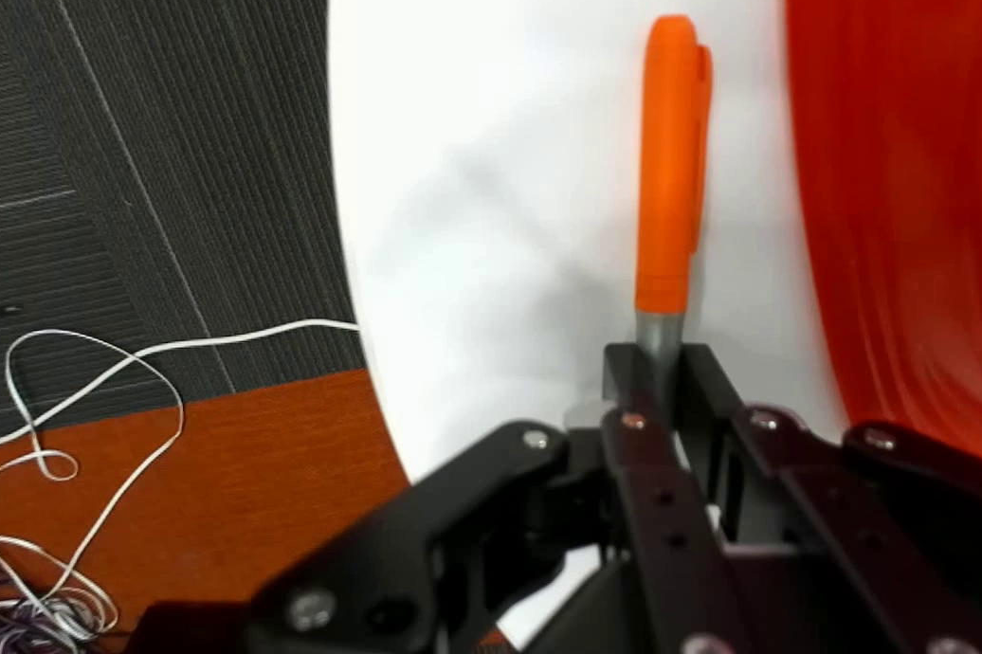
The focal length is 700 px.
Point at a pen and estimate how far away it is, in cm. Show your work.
Location: (667, 170)
Opposite edges: (665, 400), (679, 15)
Apparent span = sqrt((679 - 665)^2 + (400 - 15)^2) = 385 px
True span ≈ 8.6 cm
Depth = focal length * true span / apparent span = 700 * 8.6 / 385 = 15.6 cm
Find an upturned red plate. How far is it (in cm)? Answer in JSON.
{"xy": [959, 208], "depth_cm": 16.9}
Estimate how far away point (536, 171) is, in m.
0.173
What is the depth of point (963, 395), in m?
0.189
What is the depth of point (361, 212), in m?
0.177
